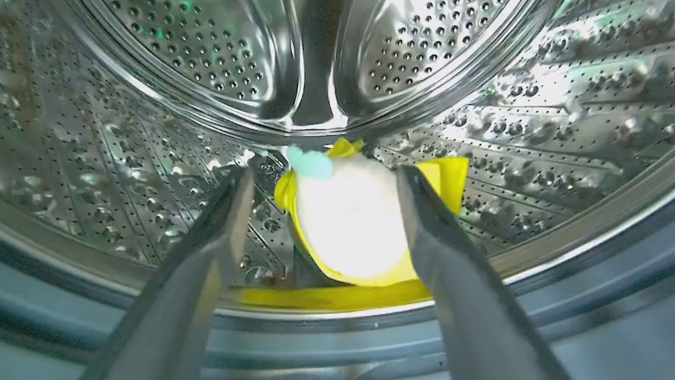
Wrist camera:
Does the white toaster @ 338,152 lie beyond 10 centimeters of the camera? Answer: I'd need a view that shows the white toaster, and this one doesn't.
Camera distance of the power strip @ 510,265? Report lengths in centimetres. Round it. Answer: This photo doesn't show any power strip.
